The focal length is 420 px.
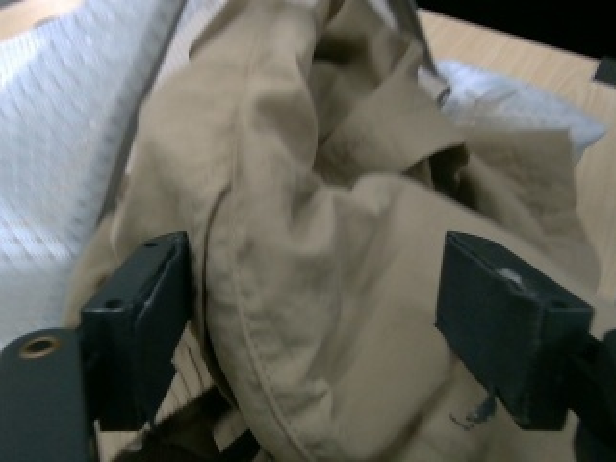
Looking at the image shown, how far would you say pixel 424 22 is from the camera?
0.447 meters

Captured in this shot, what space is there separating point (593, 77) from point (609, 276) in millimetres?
229

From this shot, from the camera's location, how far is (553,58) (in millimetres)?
416

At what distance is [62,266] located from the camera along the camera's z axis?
13.0cm

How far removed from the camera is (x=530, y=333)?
6.7 cm

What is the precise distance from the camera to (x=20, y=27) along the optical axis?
39.3cm

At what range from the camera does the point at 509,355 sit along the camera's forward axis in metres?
0.071

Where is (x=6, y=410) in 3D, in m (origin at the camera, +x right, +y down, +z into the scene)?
(-0.035, 0.021, 0.047)

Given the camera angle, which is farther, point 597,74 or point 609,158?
point 597,74

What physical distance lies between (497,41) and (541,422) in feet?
1.473

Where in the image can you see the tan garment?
[328,241]

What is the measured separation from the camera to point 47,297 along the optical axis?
5.30 inches

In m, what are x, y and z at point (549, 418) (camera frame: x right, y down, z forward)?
(0.038, 0.030, 0.068)

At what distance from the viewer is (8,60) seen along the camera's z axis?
35.6 centimetres
